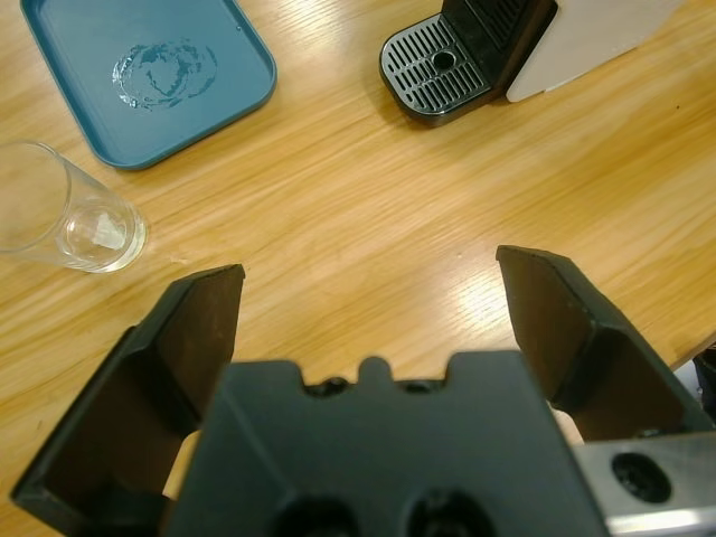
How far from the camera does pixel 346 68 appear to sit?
0.993 feet

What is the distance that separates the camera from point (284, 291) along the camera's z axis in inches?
10.86

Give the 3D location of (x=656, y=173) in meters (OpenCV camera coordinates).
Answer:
(0.273, -0.109, 0.307)

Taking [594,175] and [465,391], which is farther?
[594,175]

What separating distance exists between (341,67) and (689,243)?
358 mm

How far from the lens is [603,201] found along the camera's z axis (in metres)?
0.301

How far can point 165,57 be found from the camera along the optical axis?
0.961 ft

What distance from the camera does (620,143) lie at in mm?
309

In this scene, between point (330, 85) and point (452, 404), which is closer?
point (452, 404)

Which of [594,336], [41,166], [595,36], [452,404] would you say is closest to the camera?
[452,404]

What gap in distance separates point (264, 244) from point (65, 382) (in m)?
0.189

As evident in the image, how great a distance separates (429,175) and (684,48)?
0.316 m

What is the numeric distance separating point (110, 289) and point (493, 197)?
0.333m

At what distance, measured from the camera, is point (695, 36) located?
0.330 metres

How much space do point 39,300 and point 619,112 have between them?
53.9cm

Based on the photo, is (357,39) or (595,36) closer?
(595,36)

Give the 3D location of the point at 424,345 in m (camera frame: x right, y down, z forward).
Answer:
(0.049, 0.046, 0.277)

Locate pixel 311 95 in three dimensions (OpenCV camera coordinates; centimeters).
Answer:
(-4.8, -17.4, 29.8)

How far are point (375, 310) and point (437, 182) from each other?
0.126 metres

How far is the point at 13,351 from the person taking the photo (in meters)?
0.258

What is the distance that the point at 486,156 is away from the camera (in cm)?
30.0

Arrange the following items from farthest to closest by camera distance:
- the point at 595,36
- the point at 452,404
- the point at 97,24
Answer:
the point at 97,24, the point at 595,36, the point at 452,404

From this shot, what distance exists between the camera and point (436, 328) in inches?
10.99
